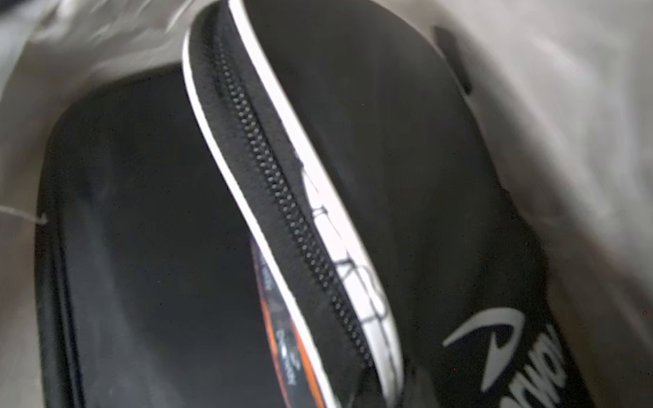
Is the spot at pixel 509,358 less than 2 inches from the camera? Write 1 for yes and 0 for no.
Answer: 0
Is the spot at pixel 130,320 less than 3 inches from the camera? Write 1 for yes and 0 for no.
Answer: 0
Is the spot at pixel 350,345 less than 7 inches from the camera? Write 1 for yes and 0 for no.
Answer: 1
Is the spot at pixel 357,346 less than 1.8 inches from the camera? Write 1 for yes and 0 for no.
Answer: 0
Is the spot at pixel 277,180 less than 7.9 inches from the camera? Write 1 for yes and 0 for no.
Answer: 1
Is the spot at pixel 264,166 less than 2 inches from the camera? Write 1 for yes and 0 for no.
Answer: 0
